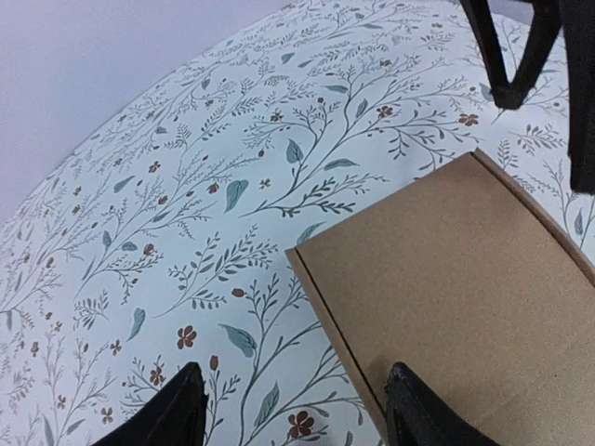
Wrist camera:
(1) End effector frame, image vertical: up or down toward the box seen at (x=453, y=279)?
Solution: up
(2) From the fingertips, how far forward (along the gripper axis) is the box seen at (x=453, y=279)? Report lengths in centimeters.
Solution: 2.7
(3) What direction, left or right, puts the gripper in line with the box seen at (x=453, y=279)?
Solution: right
